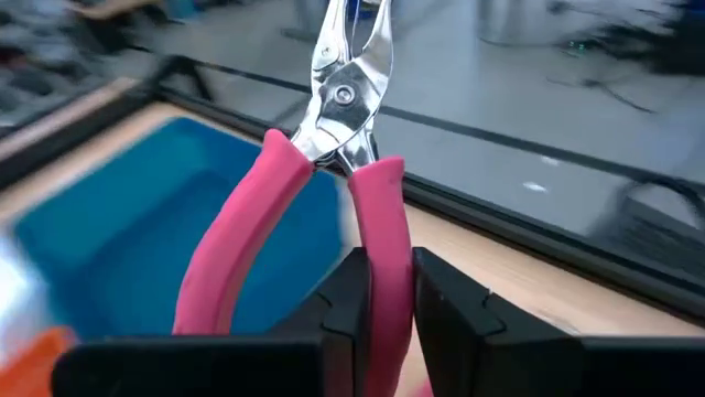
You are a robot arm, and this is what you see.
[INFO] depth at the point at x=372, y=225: 10 cm
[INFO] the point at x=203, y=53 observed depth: 301 cm
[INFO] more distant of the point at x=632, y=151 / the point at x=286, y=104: The point at x=286, y=104
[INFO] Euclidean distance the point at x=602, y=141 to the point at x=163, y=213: 172 cm
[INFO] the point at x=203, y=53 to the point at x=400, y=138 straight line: 215 cm
